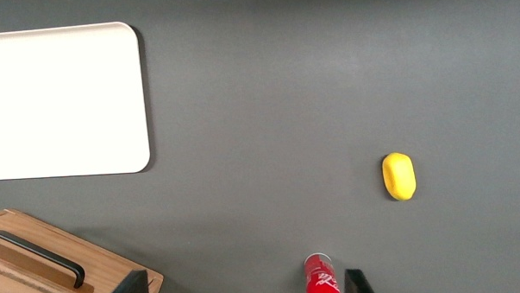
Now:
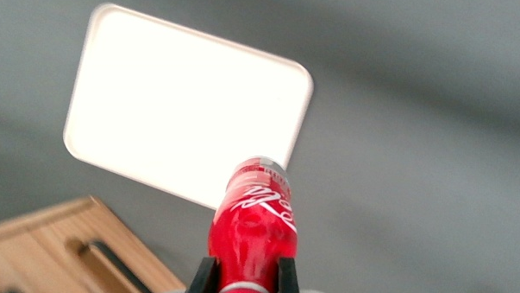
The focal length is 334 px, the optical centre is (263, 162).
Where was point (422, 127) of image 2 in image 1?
[244, 29]
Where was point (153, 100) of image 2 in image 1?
[20, 106]
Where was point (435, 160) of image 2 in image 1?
[268, 52]
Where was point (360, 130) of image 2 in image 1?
[195, 55]
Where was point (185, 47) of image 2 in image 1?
[25, 49]
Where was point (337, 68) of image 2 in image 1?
[152, 12]
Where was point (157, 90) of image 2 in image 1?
[19, 96]
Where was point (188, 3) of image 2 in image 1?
[9, 11]
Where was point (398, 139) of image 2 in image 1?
[229, 48]
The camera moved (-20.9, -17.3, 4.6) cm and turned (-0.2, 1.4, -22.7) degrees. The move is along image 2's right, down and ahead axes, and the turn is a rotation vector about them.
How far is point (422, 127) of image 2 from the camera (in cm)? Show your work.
Match in image 1: (244, 29)
Lens distortion: small
With the camera's turn undone = (244, 29) rotated by (0.2, -1.4, 22.7) degrees = (289, 29)
Parallax in x = 289 − 422 = -133 px
Pixels from centre = 289 − 263 = 26 px
Depth = (focal length × move right − pixels from centre × move ahead) / parallax = (334 × (-20.9) − 26 × 4.6) / (-133) = (-6980.6 − 119.6) / (-133) = -7100.2 / (-133) = 53.4 cm
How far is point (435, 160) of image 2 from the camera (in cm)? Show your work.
Match in image 1: (268, 52)
Lens distortion: small
With the camera's turn undone = (268, 52) rotated by (0.2, -1.4, 22.7) degrees = (302, 60)
Parallax in x = 302 − 435 = -133 px
Pixels from centre = 302 − 263 = 39 px
Depth = (focal length × move right − pixels from centre × move ahead) / parallax = (334 × (-20.9) − 39 × 4.6) / (-133) = (-6980.6 − 179.4) / (-133) = -7160 / (-133) = 53.8 cm
